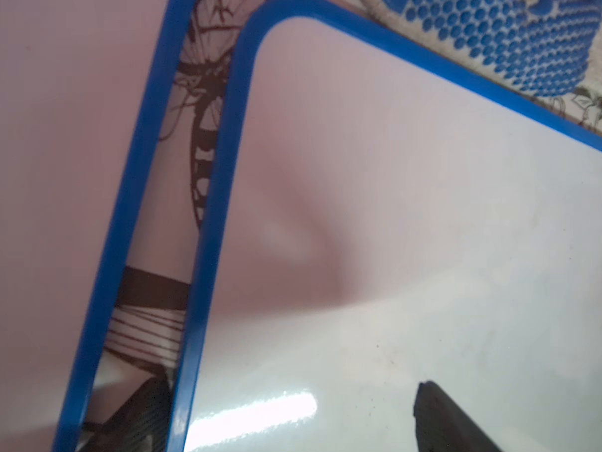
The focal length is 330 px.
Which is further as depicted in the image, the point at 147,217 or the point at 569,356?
the point at 569,356

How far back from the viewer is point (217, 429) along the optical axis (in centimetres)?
10.5

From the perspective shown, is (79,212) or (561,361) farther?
(561,361)

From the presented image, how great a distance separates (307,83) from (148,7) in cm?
4.3

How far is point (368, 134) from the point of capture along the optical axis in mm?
106

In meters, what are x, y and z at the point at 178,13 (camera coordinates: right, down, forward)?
(-0.030, -0.048, 0.078)

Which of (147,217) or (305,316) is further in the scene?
(305,316)

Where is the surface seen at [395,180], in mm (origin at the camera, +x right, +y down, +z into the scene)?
(32, -15, 113)

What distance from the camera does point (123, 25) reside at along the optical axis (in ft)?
0.24

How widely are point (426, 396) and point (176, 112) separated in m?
0.10

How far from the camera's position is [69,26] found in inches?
2.76

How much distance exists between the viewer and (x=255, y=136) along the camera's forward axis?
9.2 centimetres

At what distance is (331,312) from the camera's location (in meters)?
0.11

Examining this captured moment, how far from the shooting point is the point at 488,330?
0.15m

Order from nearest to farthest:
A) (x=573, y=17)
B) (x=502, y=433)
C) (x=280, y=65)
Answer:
(x=280, y=65) < (x=573, y=17) < (x=502, y=433)

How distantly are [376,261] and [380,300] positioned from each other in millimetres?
14

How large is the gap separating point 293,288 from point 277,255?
0.01m

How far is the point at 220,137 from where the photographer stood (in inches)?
3.47

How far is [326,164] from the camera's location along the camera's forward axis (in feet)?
0.33

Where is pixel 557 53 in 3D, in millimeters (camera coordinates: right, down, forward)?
(97, -61, 126)

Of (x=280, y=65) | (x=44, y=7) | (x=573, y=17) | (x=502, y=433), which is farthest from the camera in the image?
(x=502, y=433)

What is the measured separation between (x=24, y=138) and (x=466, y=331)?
158mm

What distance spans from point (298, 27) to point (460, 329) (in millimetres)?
123
